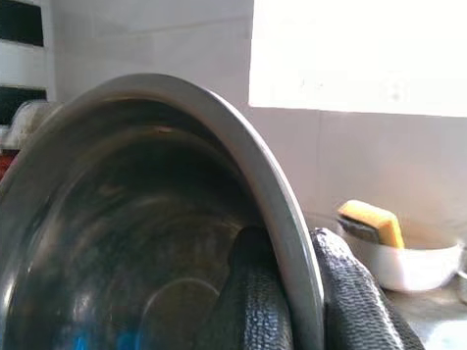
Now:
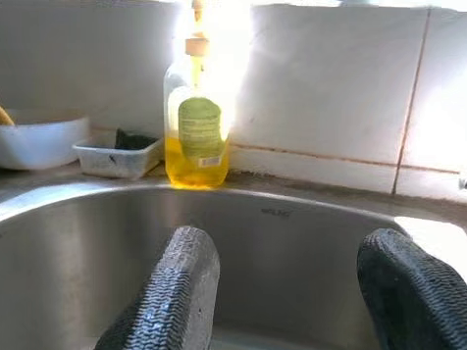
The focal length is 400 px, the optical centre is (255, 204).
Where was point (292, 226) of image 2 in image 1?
out of view
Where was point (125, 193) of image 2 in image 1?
out of view
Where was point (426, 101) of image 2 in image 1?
out of view
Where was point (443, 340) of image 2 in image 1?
on the gripper
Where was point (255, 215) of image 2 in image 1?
out of view
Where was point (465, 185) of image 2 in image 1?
out of view
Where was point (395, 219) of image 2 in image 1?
out of view
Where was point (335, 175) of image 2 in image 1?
out of view
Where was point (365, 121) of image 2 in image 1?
out of view
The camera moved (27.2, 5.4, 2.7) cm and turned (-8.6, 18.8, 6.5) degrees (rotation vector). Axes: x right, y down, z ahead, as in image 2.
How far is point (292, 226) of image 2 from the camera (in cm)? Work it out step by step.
Match in image 1: out of view, so can't triangulate
Estimated depth ≈ 41.3 cm
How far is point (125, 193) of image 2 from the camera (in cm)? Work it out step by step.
Match in image 1: out of view, so can't triangulate
Estimated depth ≈ 41.3 cm
